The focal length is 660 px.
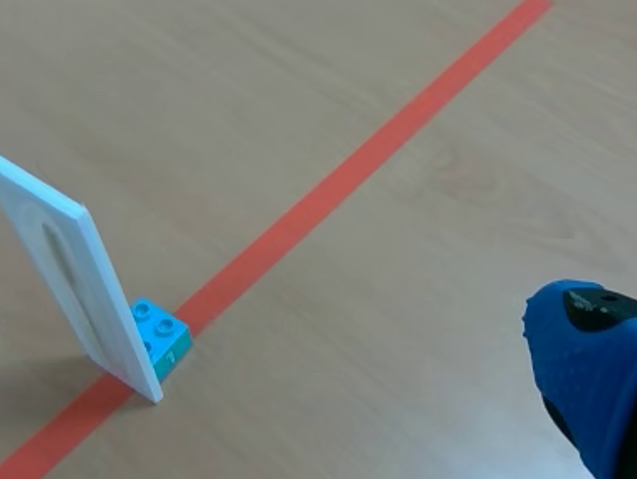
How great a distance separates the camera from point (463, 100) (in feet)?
1.52

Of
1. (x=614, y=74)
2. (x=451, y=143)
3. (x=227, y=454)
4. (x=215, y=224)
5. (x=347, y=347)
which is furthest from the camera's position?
(x=614, y=74)

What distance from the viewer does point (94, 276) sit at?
9.60 inches

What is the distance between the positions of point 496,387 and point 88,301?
0.683ft

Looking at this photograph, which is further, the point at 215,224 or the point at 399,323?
the point at 215,224

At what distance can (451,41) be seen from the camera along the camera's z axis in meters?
0.50

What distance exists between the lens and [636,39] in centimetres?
50.5

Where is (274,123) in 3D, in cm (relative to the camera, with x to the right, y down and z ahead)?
(-2.9, -7.7, 45.0)

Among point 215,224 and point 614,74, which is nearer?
point 215,224

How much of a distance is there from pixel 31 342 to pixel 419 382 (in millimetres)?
210

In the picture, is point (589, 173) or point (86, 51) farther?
point (86, 51)

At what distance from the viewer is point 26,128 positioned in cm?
44.6

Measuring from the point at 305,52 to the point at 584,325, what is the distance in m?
0.42

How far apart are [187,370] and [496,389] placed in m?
0.16

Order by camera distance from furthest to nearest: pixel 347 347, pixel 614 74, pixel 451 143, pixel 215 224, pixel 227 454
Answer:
pixel 614 74, pixel 451 143, pixel 215 224, pixel 347 347, pixel 227 454

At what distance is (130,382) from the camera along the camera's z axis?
0.33 metres

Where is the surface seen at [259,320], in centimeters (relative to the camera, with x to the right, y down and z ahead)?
(-3.2, 4.5, 36.2)

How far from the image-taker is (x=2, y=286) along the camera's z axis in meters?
0.37

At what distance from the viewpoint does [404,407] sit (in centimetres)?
33.4

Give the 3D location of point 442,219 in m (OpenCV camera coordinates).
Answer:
(0.076, -0.012, 0.404)

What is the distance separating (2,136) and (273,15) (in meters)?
0.22

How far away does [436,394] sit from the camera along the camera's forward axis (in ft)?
1.11

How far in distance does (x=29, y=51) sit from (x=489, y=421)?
16.19 inches
